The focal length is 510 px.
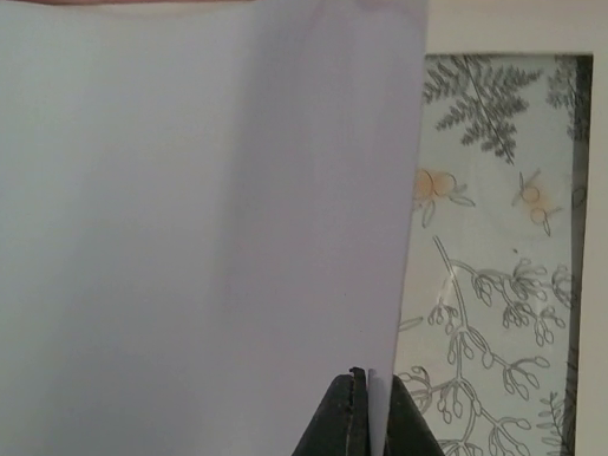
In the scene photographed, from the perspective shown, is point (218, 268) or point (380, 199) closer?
point (380, 199)

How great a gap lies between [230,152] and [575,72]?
0.147m

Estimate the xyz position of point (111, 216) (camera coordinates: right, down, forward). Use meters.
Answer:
(-0.086, -0.005, 0.241)

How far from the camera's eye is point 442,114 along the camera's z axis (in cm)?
20.6

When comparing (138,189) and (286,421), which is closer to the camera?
(286,421)

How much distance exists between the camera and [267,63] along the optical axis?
0.226 meters

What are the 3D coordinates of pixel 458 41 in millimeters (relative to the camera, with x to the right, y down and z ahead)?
(64, -77, 204)

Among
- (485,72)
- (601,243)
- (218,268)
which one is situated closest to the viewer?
(601,243)

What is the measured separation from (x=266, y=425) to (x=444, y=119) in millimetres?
143

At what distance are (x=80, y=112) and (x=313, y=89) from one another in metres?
0.117

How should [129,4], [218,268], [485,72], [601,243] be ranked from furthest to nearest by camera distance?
1. [129,4]
2. [218,268]
3. [485,72]
4. [601,243]

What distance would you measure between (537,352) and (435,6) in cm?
14.5

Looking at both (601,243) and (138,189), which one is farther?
(138,189)

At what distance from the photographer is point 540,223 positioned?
0.617ft

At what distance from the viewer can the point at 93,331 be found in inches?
9.33

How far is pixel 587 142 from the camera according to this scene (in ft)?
0.614

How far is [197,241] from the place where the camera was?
0.228m

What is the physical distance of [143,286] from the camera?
0.764 ft

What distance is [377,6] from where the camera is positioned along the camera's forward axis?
196 mm

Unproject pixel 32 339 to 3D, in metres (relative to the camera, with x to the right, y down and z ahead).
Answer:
(-0.122, 0.050, 0.245)

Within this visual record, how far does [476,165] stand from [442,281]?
48 millimetres

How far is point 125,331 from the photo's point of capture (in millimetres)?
232

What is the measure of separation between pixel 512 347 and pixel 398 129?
9.3cm
